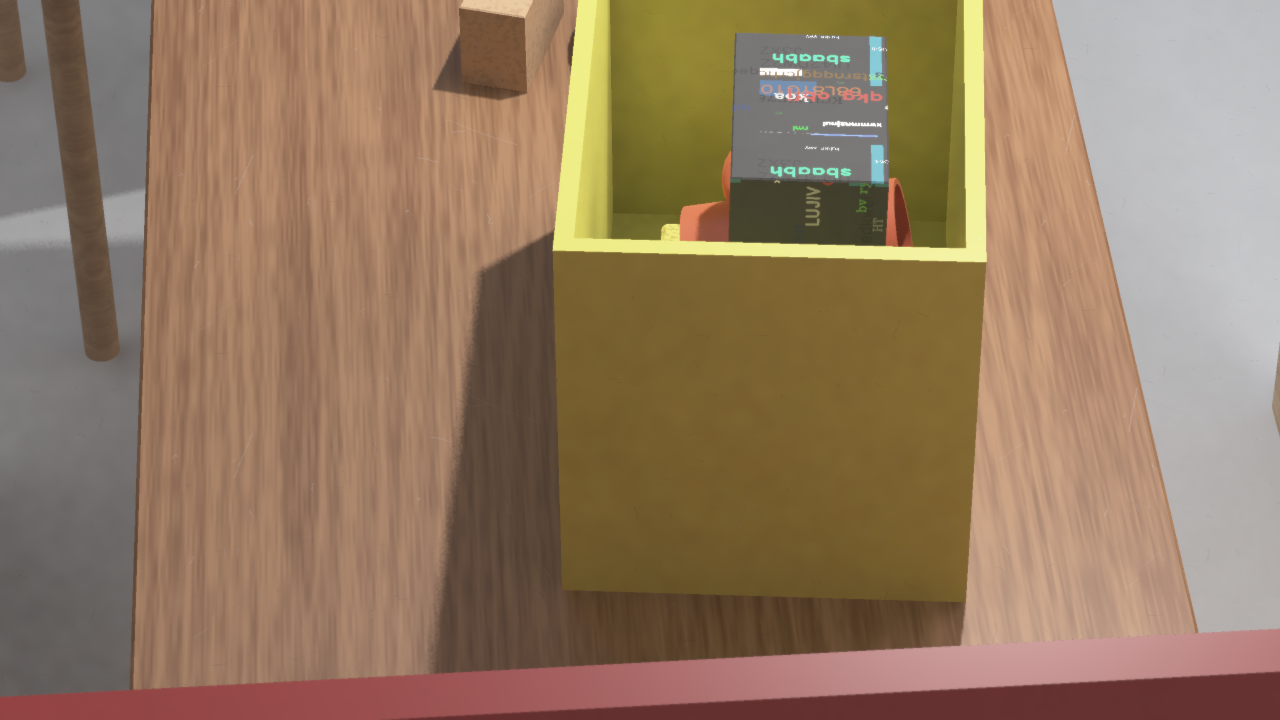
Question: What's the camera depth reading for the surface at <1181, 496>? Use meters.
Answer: 3.27

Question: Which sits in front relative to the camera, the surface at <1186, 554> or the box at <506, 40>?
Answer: box at <506, 40>

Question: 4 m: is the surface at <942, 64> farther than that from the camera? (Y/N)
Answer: N

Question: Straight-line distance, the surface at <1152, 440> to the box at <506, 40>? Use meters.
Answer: 0.45

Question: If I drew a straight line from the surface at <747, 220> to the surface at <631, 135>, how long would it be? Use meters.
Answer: 0.28

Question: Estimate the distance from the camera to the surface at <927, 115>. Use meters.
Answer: 2.28

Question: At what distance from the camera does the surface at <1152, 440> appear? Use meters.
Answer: 2.20

